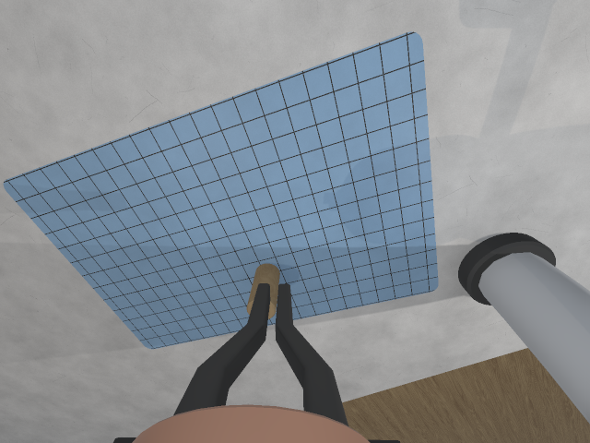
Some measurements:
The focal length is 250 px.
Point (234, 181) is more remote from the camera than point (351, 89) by 1.5 in.
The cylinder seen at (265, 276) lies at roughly 10.6 in from the camera.
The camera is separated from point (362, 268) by 11.5 in.
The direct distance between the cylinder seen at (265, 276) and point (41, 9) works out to 11.2 in.
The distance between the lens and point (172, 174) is 9.6 in.
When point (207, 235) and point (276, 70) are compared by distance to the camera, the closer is point (276, 70).
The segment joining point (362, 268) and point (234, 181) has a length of 6.9 in.
